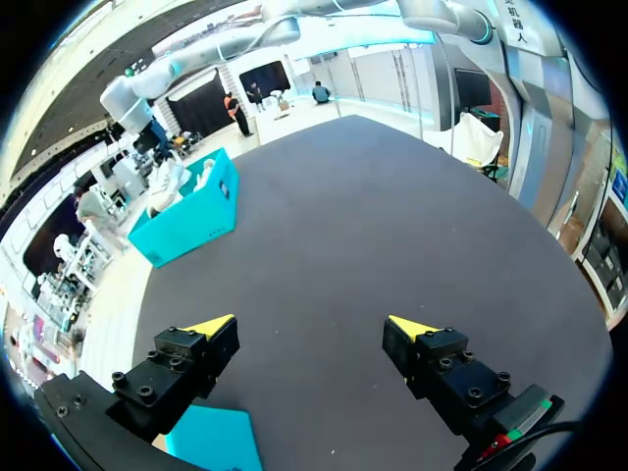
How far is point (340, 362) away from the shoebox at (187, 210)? Roughly 43.9 centimeters.
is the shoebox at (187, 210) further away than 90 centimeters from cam No.
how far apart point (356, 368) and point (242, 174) Roughly 75.0 centimeters.
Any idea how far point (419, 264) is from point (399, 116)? Roughly 390.9 centimeters.
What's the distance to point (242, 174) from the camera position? Roughly 75.1 centimeters.
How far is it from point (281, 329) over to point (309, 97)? Roughly 837.1 centimeters.
